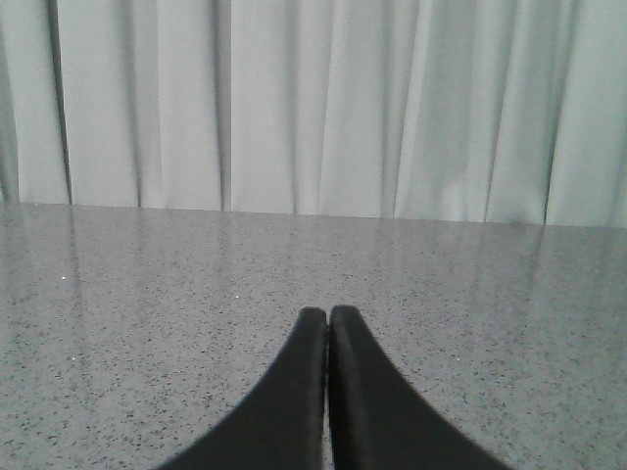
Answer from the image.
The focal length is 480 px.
- What distance is there between the surface at (x=242, y=347) and the surface at (x=502, y=141), in cm? Leave out the unit.
= 53.4
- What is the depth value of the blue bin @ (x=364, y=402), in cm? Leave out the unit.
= can't see any blue bin
- What's the camera's distance to the white pleated curtain @ (x=313, y=98), in cm? Leave out the unit.
= 74.2
- The surface at (x=523, y=355) — depth, in cm? Leave out the unit.
= 38.7
